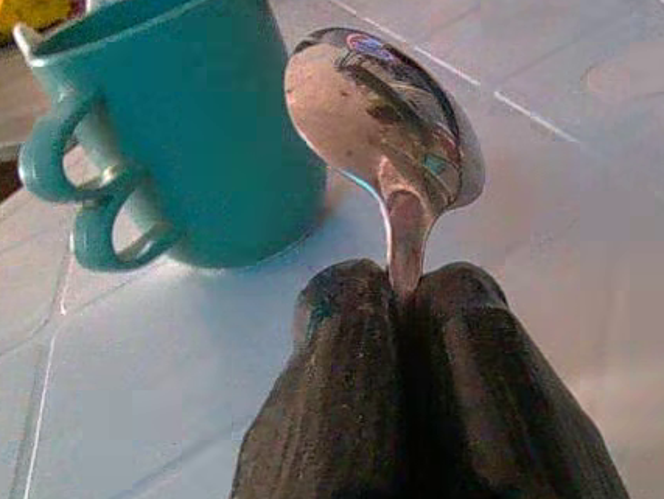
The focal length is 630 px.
Input: In this picture, how far from the camera is the surface at x=591, y=159? A rough figure will do.
Output: 222 mm
Input: Depth of the surface at x=129, y=134 from the viewer? A rough figure will do.
Output: 192 mm
Input: How far off is the surface at x=134, y=59 from whoever took this picture? A rough figure will do.
Output: 181 mm
Input: how far away is the surface at x=171, y=362 from the surface at x=591, y=159
A rough figure will do.
Output: 164 mm
